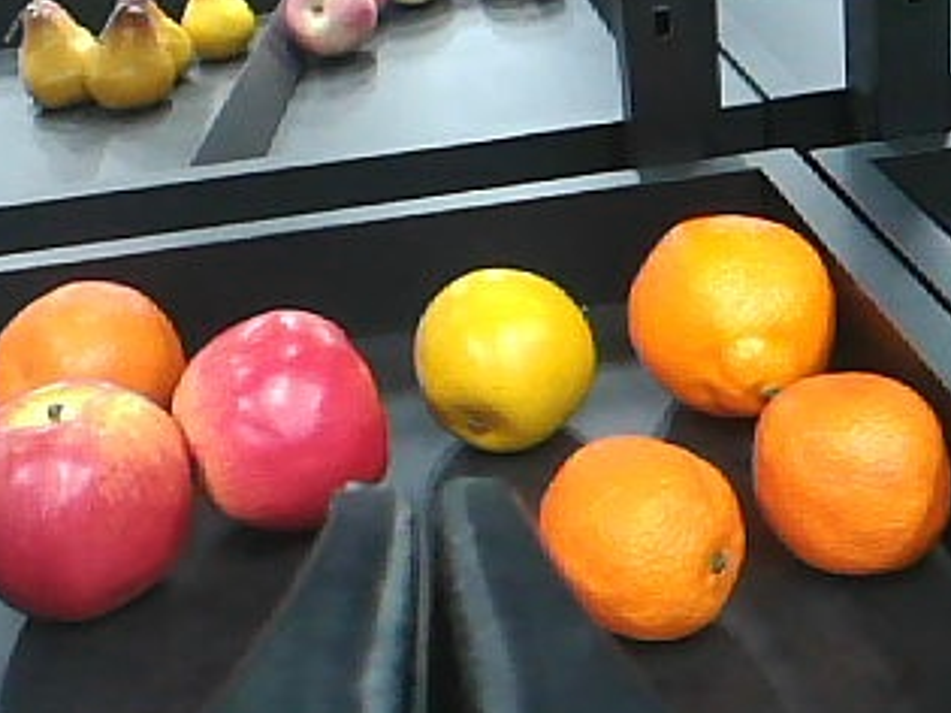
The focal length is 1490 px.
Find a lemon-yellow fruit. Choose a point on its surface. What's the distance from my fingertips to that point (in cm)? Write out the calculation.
Where the fingertips would meet: at (424, 602), depth: about 12.0 cm
Lemon-yellow fruit: at (508, 354), depth: about 64.3 cm
Forward = object depth - fingertip depth = 64.3 - 12.0 = 52.3 cm
Right of the fingertips: about 3.6 cm
Down from the fingertips: about 2.4 cm
Total distance = sqrt(forward^2 + right^2 + down^2) = sqrt(52.3^2 + 3.6^2 + 2.4^2) = 52.5 cm
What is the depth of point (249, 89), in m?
1.201
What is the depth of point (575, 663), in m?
0.089
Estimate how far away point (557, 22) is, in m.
1.356
